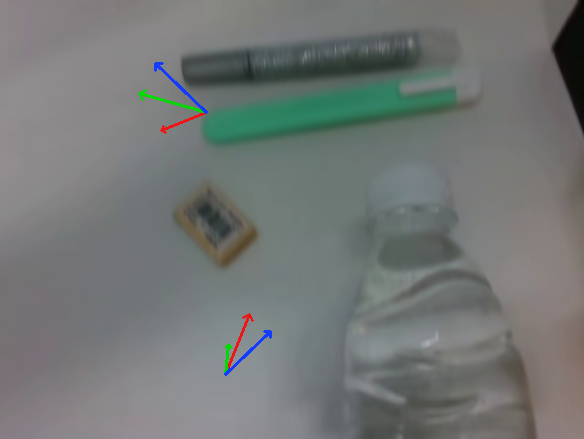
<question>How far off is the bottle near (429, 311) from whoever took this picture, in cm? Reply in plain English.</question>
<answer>The range from the camera to the bottle near (429, 311) is 18.4 centimeters.</answer>
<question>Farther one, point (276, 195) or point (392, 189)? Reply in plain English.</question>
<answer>Of the two, point (276, 195) and point (392, 189), the farther is point (276, 195).</answer>
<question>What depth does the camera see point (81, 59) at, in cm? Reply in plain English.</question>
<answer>Measured from the camera, point (81, 59) is 28.5 centimeters away.</answer>
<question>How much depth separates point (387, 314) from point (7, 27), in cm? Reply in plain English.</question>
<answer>Point (7, 27) is more remote from the camera than point (387, 314) by 10.6 centimeters.</answer>
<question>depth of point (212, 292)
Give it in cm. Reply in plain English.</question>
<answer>The estimated depth of point (212, 292) from the camera is 24.3 centimeters.</answer>
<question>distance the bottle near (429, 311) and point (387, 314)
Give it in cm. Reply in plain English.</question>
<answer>The straight-line distance between the bottle near (429, 311) and point (387, 314) is 1.4 centimeters.</answer>
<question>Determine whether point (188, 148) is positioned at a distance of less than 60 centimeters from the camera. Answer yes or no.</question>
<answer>yes</answer>
